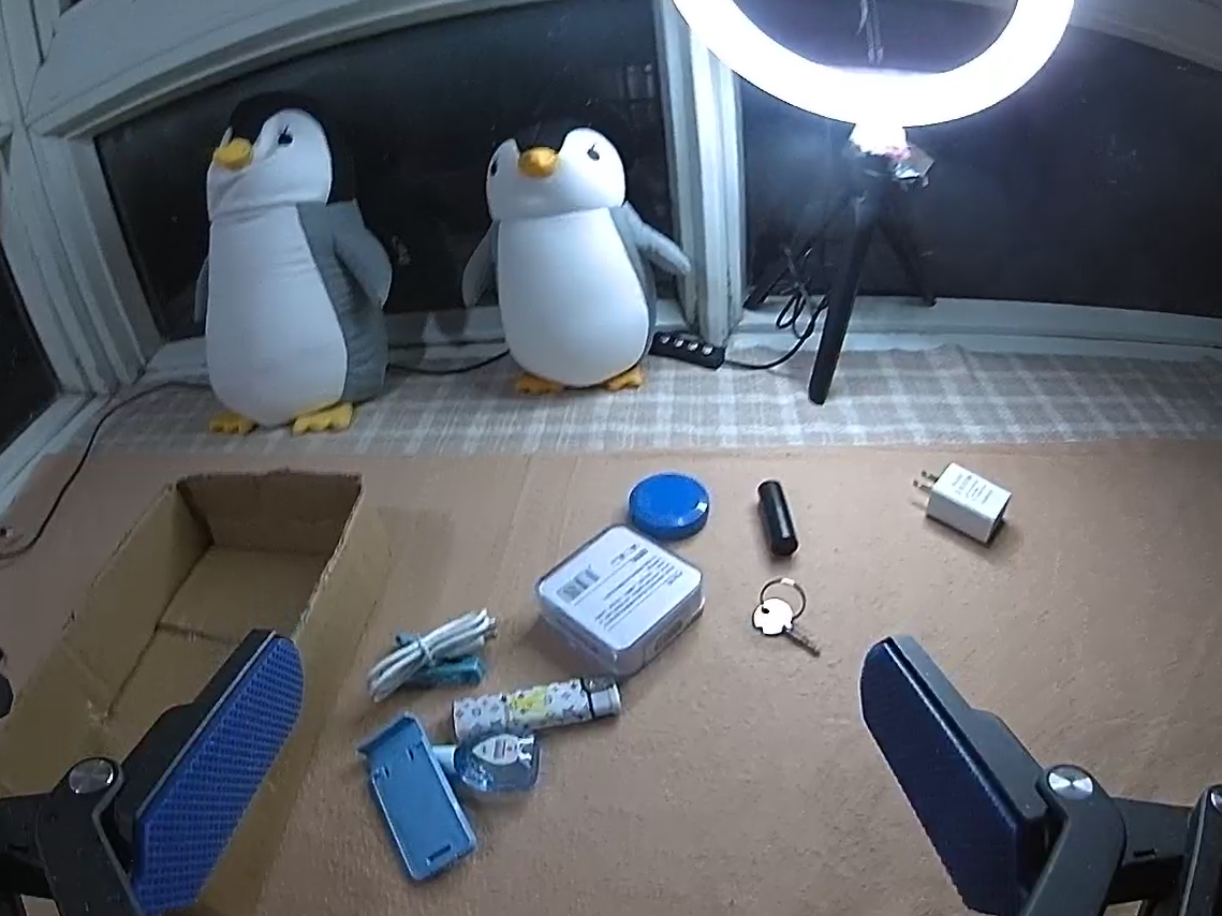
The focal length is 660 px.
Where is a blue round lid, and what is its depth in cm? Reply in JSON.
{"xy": [668, 506], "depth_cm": 40.0}
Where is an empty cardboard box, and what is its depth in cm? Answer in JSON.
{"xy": [116, 635], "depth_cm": 33.5}
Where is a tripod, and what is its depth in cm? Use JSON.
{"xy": [839, 300], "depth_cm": 46.3}
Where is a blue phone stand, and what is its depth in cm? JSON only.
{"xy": [416, 801], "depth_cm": 26.4}
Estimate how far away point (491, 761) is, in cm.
27.3
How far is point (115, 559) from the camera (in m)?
0.34
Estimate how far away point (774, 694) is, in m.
0.30
